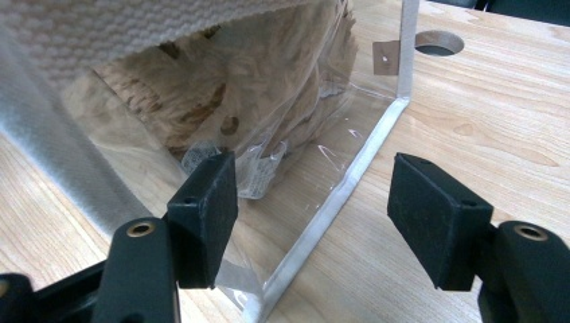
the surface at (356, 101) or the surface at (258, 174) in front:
The surface at (258, 174).
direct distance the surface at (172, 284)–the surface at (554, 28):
40.0 cm.
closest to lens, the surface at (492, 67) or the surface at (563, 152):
The surface at (563, 152).
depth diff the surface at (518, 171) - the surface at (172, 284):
14.0 cm.
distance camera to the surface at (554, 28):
28.7 cm.
